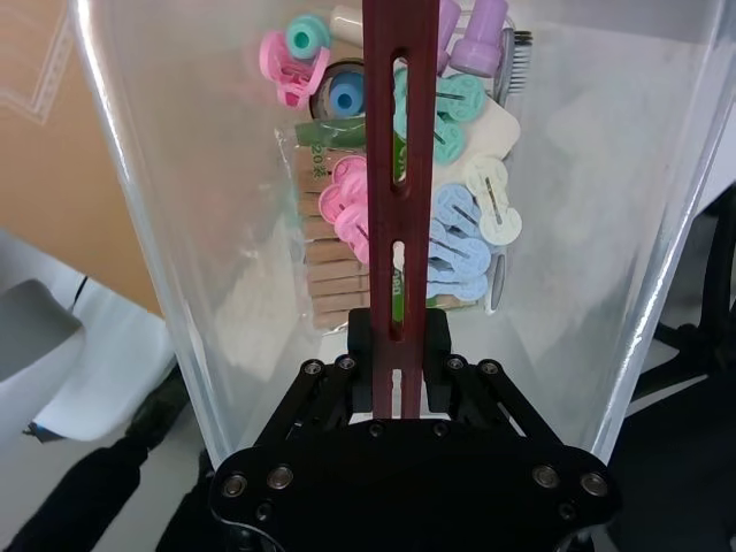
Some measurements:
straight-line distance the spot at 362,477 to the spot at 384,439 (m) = 0.013
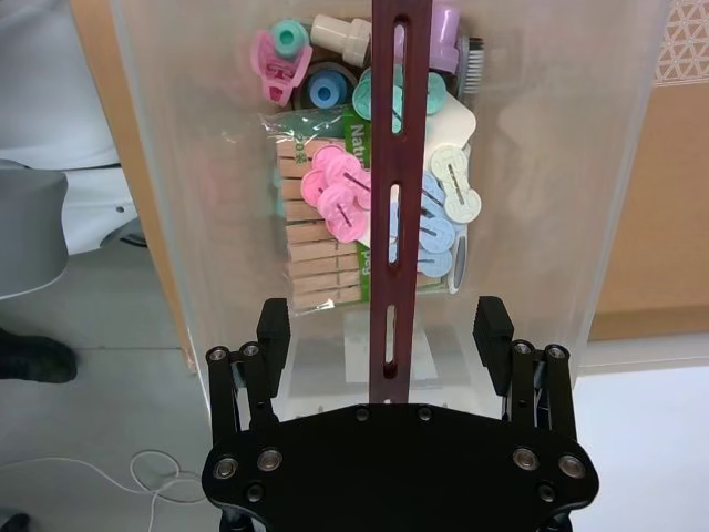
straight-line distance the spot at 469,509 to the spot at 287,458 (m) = 0.045
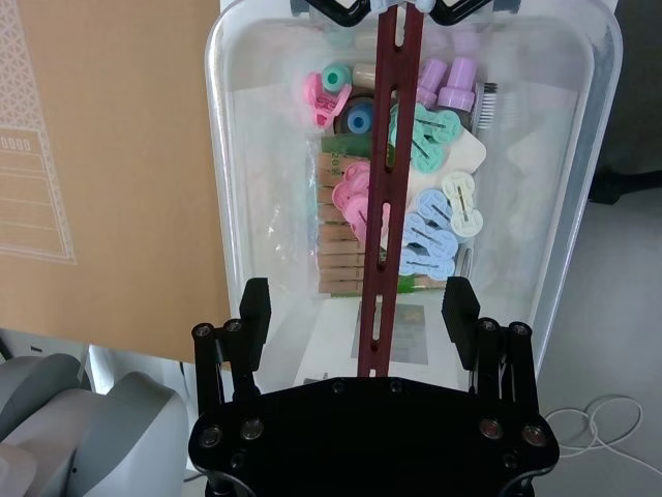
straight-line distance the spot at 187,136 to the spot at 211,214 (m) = 0.089
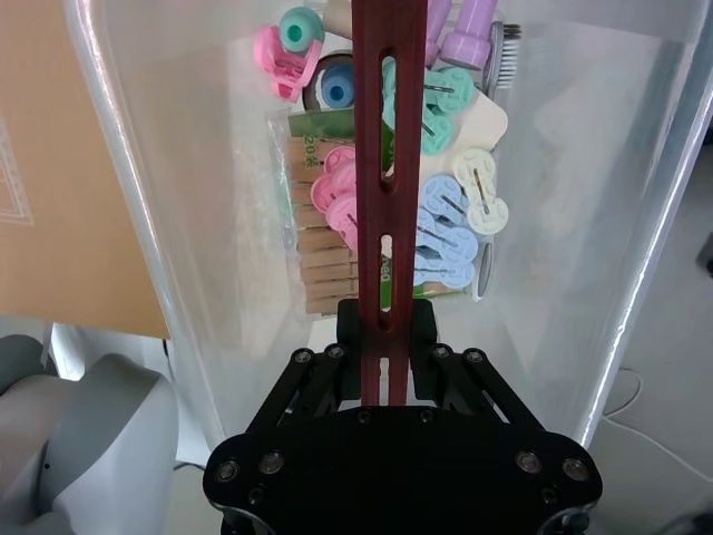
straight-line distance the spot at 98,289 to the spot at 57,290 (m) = 0.052
